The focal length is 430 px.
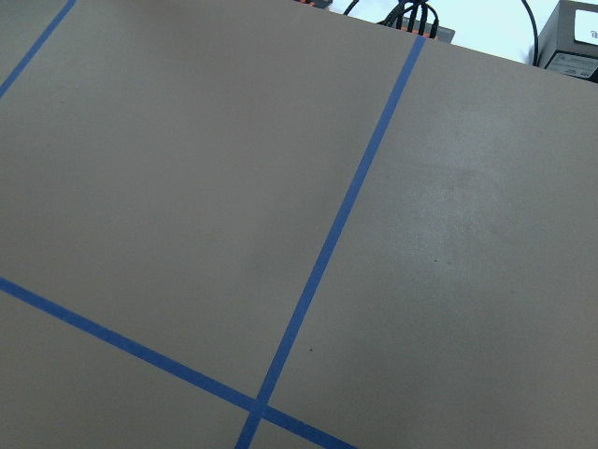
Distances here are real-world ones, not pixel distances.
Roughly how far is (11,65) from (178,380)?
0.40 metres

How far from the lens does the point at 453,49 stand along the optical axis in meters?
0.46

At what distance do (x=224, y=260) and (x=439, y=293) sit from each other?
0.19 m

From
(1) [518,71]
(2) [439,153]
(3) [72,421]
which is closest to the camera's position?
(3) [72,421]

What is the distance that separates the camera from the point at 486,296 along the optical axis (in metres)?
0.36

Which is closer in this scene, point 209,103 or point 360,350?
point 360,350

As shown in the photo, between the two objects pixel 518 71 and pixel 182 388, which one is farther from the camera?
pixel 518 71

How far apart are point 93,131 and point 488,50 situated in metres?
0.50

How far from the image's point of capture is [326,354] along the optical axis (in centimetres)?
35.2

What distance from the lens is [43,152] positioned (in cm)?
44.0

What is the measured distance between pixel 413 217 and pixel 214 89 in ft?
0.80

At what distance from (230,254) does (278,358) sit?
10.0 cm

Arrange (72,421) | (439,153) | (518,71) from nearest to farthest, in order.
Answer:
(72,421), (439,153), (518,71)

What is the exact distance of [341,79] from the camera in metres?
0.45

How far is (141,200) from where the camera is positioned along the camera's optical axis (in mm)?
413

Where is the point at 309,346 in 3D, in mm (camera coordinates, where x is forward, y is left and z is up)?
(355, -9, -102)

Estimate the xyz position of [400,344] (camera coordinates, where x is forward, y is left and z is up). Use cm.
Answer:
(35.2, -8.3, -9.9)

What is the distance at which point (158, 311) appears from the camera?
14.68 inches

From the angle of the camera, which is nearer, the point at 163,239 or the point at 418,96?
the point at 163,239

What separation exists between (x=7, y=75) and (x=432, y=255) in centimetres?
49.3

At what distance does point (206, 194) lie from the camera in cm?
41.1

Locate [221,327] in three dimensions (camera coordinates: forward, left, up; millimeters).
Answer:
(365, 65, -89)

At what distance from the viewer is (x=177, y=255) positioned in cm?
39.1
